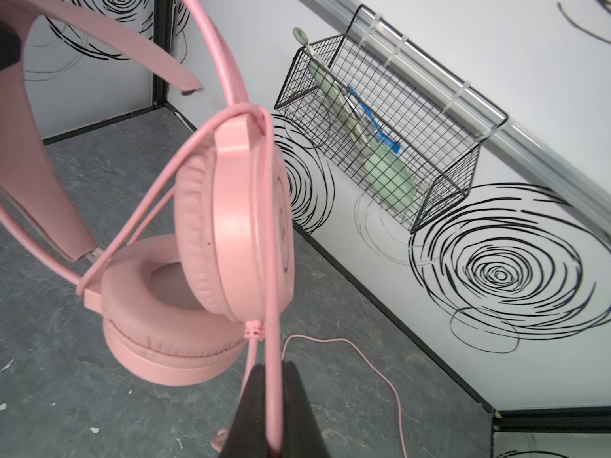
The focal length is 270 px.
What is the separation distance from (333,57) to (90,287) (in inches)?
18.27

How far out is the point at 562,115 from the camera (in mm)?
401

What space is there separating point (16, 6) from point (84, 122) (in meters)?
0.64

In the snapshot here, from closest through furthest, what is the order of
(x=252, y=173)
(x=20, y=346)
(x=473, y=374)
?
(x=252, y=173) → (x=20, y=346) → (x=473, y=374)

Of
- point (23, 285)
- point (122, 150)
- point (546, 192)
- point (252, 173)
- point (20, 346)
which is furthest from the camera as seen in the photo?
point (122, 150)

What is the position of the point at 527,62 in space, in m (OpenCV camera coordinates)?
(0.289, -0.207, 0.389)

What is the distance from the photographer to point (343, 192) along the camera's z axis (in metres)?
0.64

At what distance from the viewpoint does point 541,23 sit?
1.204 feet

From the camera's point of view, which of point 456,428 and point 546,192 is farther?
point 456,428

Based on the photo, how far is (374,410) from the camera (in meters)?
0.55

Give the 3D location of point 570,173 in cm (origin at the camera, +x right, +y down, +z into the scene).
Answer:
(35.0, -7.1, 40.5)

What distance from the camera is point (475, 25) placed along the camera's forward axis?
391 mm

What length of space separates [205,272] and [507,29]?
48.3cm

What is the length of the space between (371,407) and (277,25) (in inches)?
28.95

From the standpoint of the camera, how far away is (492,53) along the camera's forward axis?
1.307 ft

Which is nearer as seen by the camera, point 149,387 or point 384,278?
point 149,387

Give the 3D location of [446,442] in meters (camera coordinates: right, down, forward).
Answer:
(0.283, 0.409, 0.592)

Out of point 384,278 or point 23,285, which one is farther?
point 384,278

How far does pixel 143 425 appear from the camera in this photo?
361 millimetres

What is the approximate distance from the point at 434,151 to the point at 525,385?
0.54 meters

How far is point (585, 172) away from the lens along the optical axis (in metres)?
0.42

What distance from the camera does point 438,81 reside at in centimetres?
41.6

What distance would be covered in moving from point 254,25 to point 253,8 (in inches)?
1.07
